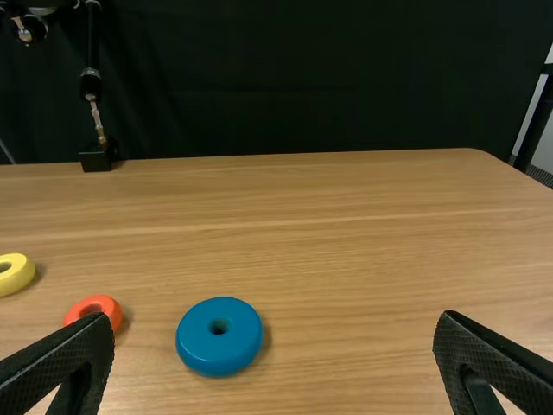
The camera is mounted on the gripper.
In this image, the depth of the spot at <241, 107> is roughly 68cm.
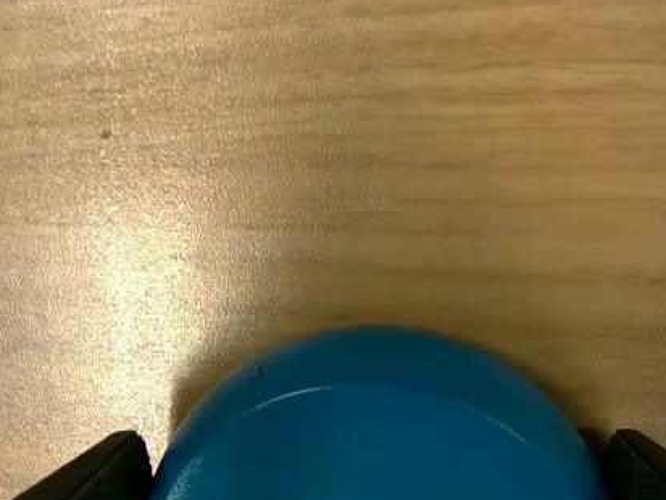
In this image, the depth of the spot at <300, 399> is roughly 8cm.
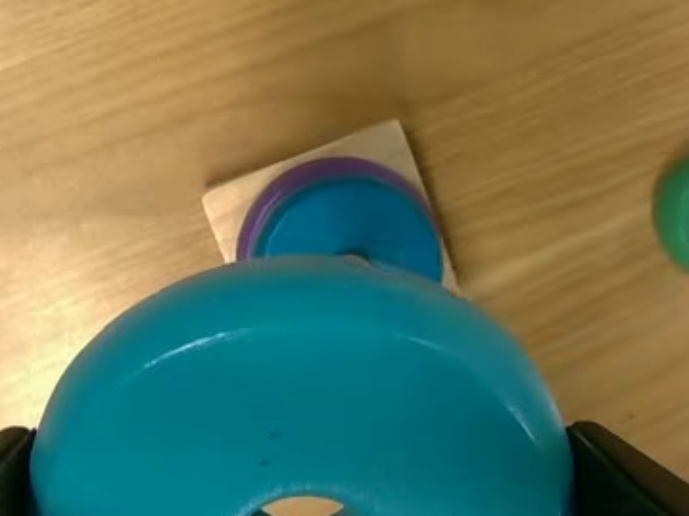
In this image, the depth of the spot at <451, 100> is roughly 32cm.
